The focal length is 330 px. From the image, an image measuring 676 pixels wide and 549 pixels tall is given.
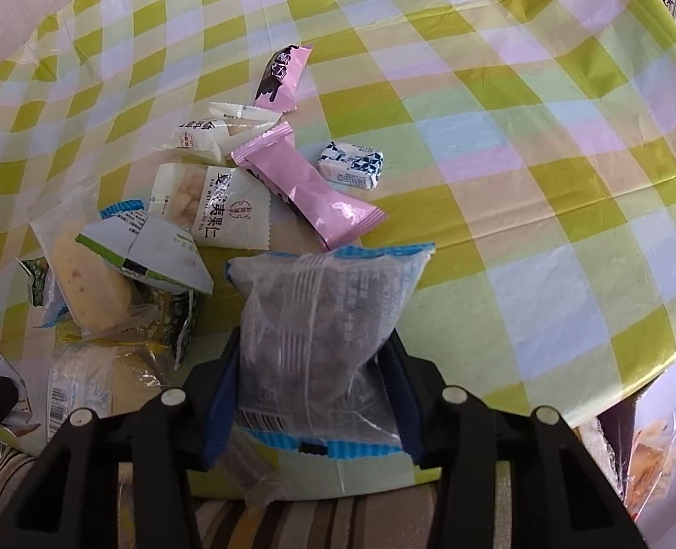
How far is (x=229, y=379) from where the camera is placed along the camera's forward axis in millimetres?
88

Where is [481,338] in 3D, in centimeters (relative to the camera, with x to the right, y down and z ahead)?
(6.5, 2.9, 13.6)

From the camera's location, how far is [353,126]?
20.3 cm

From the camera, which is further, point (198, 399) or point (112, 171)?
point (112, 171)

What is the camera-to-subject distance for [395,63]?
9.03 inches

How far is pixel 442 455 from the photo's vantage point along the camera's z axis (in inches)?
2.57

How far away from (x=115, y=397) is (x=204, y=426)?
0.255 ft

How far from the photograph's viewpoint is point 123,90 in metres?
0.302

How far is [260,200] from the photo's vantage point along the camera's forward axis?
17.7cm

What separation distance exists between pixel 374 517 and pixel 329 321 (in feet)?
0.287

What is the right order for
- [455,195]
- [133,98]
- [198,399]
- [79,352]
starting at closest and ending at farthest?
1. [198,399]
2. [79,352]
3. [455,195]
4. [133,98]

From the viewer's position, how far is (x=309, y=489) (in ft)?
0.396

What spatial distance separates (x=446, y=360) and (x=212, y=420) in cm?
10.1

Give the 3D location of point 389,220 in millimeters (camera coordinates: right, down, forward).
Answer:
(27, -28, 168)

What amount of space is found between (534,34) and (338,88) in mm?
215

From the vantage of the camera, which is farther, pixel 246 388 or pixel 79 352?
pixel 79 352

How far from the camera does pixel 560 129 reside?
178mm

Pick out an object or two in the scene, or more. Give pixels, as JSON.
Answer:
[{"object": "clear blue-edged packet", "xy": [322, 313]}, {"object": "clear-bagged pale cake", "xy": [91, 276]}]
